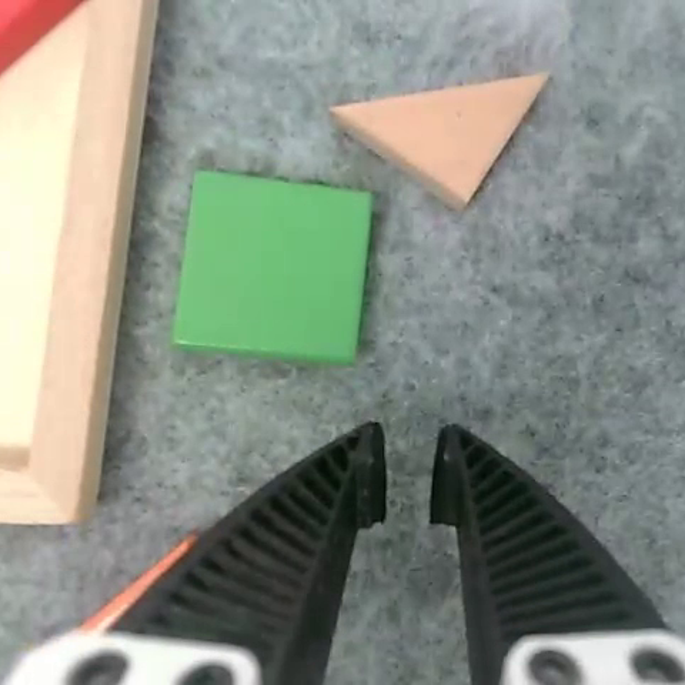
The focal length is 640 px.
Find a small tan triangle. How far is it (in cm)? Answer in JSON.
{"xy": [448, 127], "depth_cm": 13.0}
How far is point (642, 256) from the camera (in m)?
0.141
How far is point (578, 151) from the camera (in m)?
0.141
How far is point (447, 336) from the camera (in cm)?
13.4
